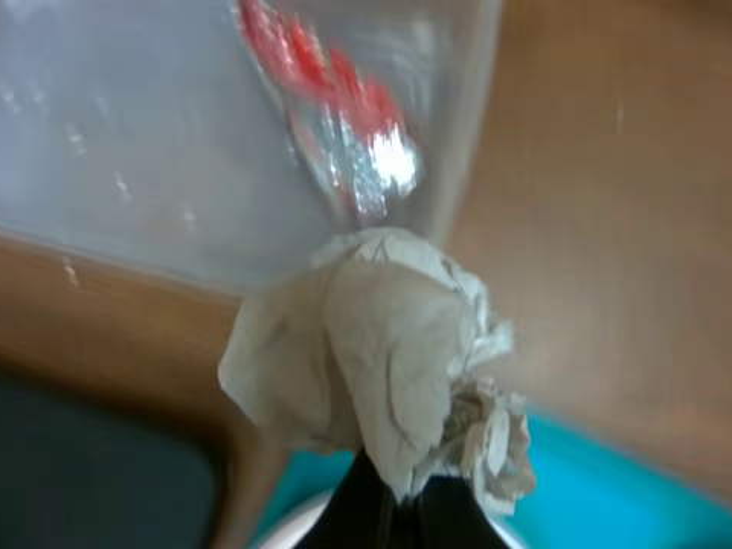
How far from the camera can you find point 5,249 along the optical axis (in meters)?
0.311

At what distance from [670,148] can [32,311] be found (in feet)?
1.319

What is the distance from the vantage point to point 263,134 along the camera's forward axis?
30.6 cm

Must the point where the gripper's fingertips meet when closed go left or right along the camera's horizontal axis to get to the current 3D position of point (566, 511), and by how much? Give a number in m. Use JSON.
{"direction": "right", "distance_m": 0.108}

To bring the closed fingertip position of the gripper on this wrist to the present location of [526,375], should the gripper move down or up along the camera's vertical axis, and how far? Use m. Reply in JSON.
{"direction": "down", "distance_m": 0.026}

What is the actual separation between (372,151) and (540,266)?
0.123m

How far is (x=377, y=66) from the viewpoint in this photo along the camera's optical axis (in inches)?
12.17

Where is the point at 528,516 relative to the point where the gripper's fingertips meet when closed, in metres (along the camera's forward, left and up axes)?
(0.178, -0.086, -0.103)

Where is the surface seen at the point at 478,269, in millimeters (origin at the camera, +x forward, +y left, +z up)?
(295, -68, 3)

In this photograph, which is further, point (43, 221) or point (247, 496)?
point (43, 221)

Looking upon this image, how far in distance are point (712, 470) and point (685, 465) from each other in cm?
1.7

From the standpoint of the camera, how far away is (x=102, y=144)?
1.023ft

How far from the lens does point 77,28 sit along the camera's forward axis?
0.322m

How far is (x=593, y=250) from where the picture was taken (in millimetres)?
294

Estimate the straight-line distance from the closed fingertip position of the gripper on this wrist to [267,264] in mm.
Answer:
215

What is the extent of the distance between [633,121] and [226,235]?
264 millimetres

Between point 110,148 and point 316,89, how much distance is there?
0.425ft

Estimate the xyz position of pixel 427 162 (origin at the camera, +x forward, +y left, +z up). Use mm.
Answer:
(304, -39, 69)

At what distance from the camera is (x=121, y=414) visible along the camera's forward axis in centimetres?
29.5

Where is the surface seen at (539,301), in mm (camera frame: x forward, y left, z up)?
(292, -105, -16)

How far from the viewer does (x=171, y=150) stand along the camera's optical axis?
1.014ft

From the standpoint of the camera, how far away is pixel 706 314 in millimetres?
286

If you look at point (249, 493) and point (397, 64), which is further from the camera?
point (397, 64)

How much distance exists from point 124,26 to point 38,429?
246mm

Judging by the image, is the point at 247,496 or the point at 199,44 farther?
the point at 199,44
